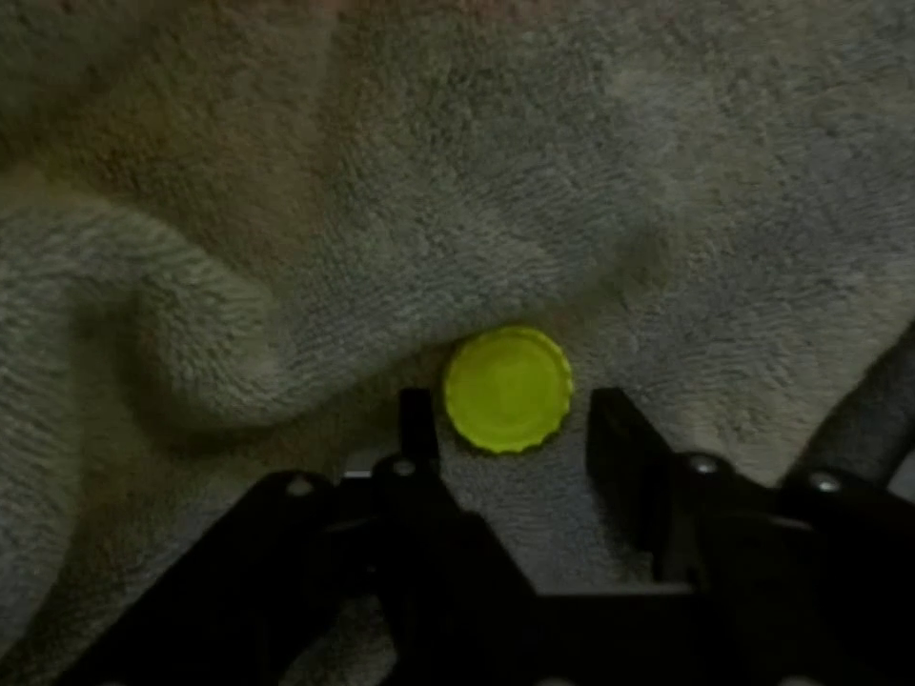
the round yellow plastic-looking cap seen at (x=508, y=390) aperture needed: 3.1 centimeters.
the round yellow plastic-looking cap seen at (x=508, y=390) distance from lens: 16.3 centimeters.
